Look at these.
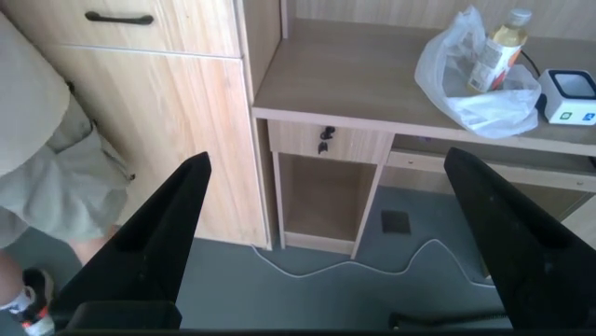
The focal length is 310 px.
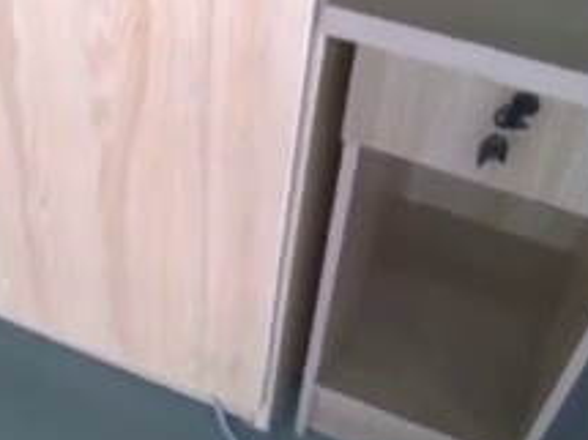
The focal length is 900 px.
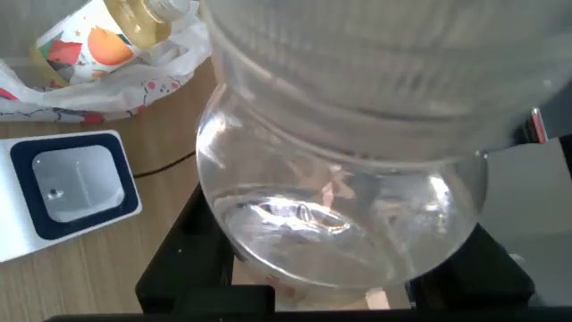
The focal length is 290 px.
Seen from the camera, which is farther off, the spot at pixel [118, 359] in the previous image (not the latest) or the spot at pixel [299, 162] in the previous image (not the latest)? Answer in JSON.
{"value": "spot at pixel [118, 359] in the previous image (not the latest)"}
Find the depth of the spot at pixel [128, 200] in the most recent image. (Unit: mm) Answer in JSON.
{"value_mm": 282}
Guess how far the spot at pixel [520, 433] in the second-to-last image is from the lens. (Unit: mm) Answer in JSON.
{"value_mm": 1103}
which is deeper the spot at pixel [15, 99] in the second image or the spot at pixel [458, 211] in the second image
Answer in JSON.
{"value": "spot at pixel [458, 211] in the second image"}
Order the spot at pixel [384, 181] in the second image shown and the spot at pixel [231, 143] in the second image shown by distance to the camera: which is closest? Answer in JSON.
{"value": "spot at pixel [231, 143] in the second image shown"}
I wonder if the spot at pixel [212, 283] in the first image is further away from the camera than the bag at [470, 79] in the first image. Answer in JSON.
{"value": true}
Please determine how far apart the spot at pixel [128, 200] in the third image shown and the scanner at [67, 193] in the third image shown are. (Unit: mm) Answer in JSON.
{"value_mm": 51}
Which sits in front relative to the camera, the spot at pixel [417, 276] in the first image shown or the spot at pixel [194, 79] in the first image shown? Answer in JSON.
{"value": "spot at pixel [194, 79] in the first image shown"}
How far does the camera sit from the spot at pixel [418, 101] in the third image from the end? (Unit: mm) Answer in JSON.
{"value_mm": 693}
